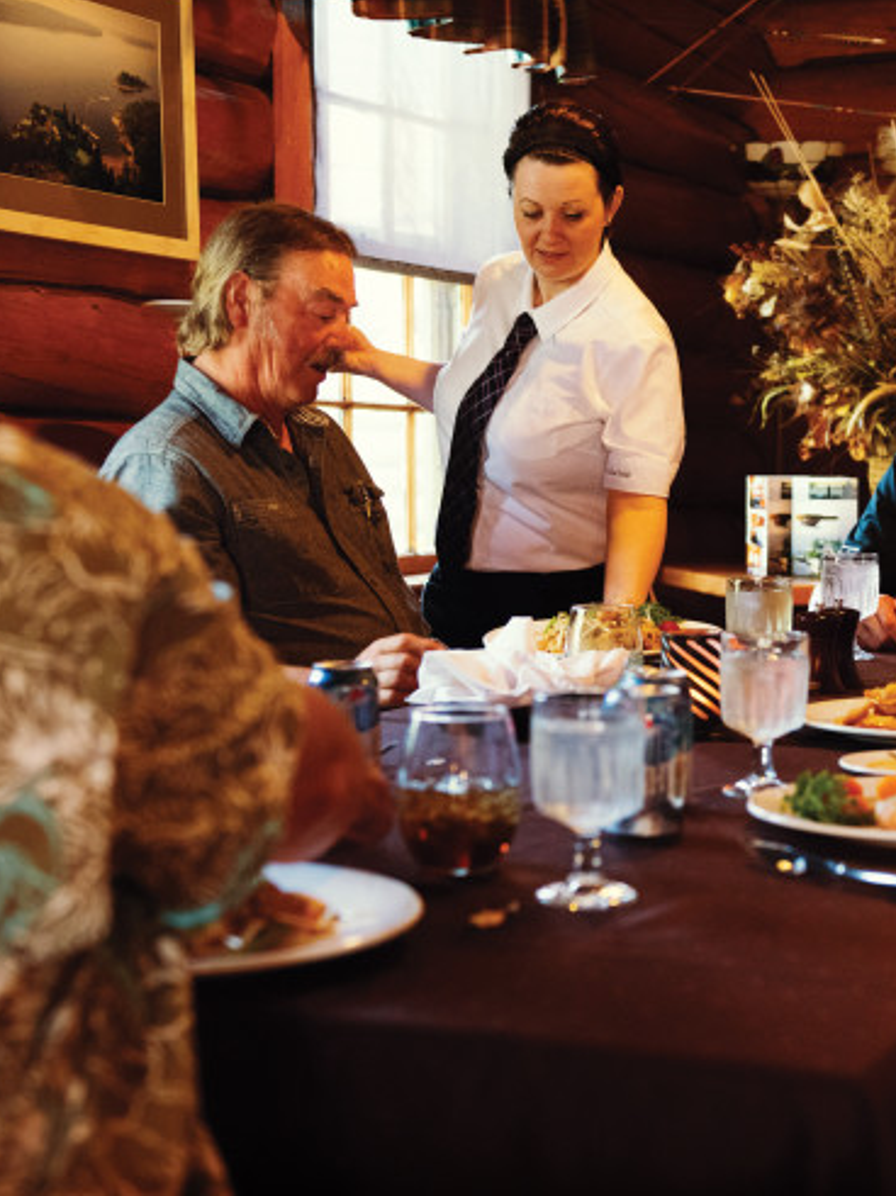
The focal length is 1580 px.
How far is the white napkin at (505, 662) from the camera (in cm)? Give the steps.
Edge pixels: (422, 658), (626, 666)
True size ≈ 28.1 cm
Size in the image = √((626 − 422)² + (666 − 658)²) = 204 px
Distance from the camera = focal length × true size / size in the image = 1580 × 28.1 / 204 = 217.6 cm
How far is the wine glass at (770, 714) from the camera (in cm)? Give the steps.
Edge pixels: (763, 636), (766, 787)
True size ≈ 16.2 cm
Size in the image = √((766 − 763)² + (787 − 636)²) = 151 px
Distance from the camera = focal length × true size / size in the image = 1580 × 16.2 / 151 = 169.5 cm
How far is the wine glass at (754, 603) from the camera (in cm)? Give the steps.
Edge pixels: (725, 607), (793, 607)
True size ≈ 9.8 cm
Size in the image = 793 − 725 = 68 px
Distance from the camera = focal length × true size / size in the image = 1580 × 9.8 / 68 = 227.7 cm
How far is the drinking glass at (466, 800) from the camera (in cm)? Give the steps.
Edge pixels: (459, 702), (459, 877)
True size ≈ 15.4 cm
Size in the image = 877 − 702 = 175 px
Distance from the camera = focal length × true size / size in the image = 1580 × 15.4 / 175 = 139.0 cm
